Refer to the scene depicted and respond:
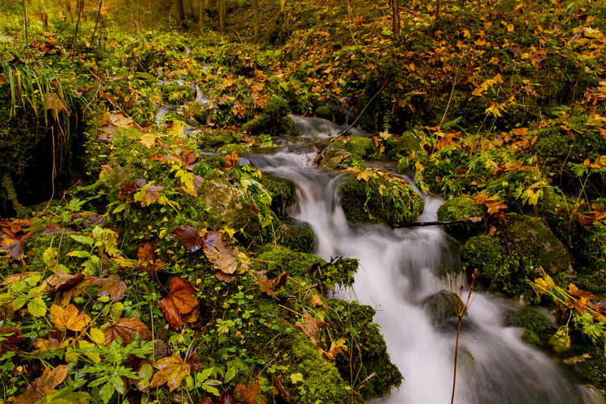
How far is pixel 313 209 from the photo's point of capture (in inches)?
172

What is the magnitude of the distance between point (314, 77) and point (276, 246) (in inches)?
331

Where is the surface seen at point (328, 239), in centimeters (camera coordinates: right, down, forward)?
(35, 52, 411)

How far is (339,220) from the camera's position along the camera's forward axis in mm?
4359

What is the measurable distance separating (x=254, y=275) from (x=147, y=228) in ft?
3.17

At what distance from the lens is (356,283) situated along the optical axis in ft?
10.9

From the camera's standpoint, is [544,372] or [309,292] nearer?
[309,292]

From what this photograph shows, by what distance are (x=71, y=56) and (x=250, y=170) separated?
4319 mm

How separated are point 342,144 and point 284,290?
423cm

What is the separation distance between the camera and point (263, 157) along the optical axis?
5.29 metres

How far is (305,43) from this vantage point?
11828 mm

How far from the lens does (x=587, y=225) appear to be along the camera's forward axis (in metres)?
3.99

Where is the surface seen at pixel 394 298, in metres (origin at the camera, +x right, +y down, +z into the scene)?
(1.10, 1.16, 3.59)

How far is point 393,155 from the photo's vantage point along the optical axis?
5.97 m

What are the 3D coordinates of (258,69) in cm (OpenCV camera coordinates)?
(-158, -473, 1071)

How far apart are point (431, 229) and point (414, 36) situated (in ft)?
18.7

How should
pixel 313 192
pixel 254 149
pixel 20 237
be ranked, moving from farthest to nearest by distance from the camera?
pixel 254 149, pixel 313 192, pixel 20 237

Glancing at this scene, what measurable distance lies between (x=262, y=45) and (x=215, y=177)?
1302 cm

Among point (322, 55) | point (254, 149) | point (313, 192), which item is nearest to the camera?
point (313, 192)

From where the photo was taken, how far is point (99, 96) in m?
3.79

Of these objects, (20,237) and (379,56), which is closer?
(20,237)

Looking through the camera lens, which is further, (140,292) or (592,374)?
(592,374)

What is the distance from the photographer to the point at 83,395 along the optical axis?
129cm
